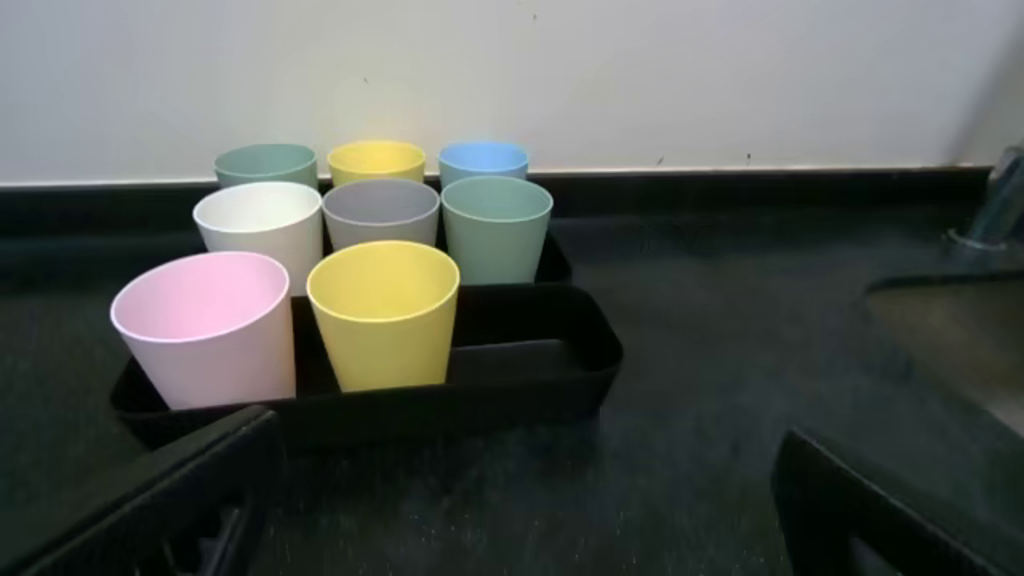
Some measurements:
Measure the width of the yellow cup at (381, 287) from the image. I need it in inches.
2.5 inches
Depth reading at the yellow cup at (381, 287) in inches?
11.5 inches
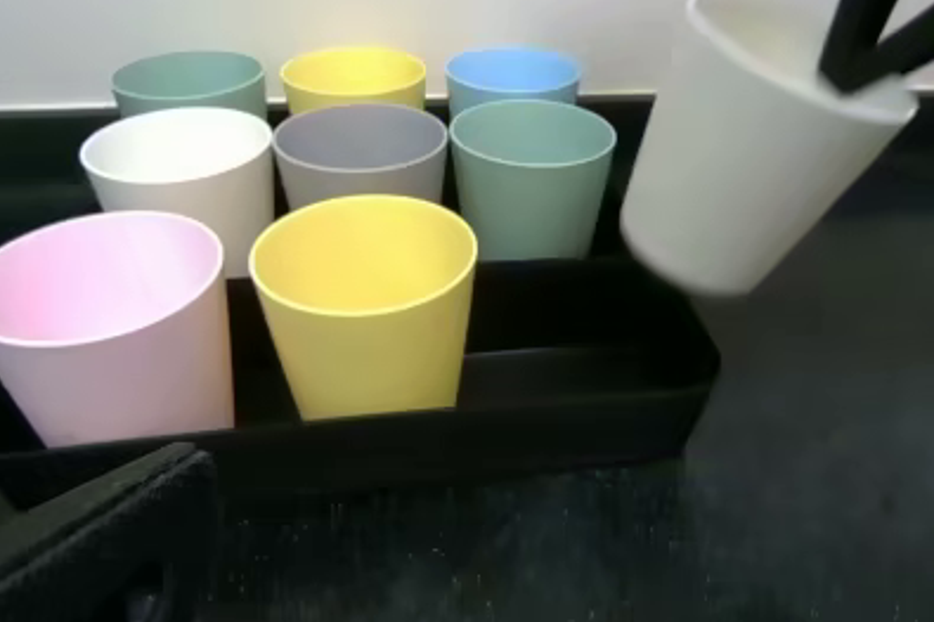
Depth reading at the black tray in inches?
13.4 inches
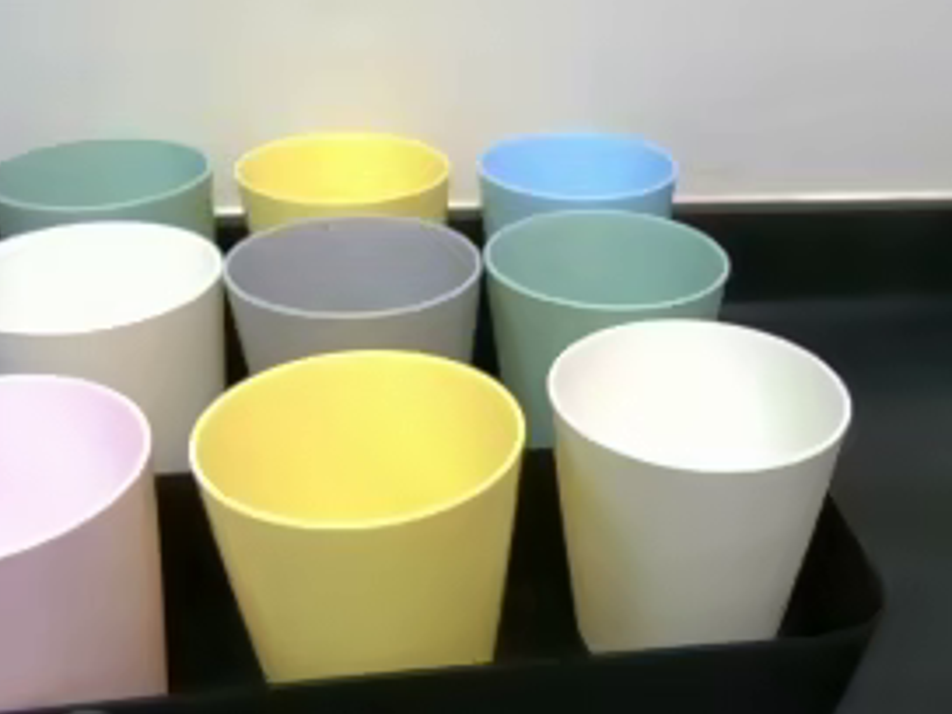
Depth reading at the black tray in inches?
10.5 inches
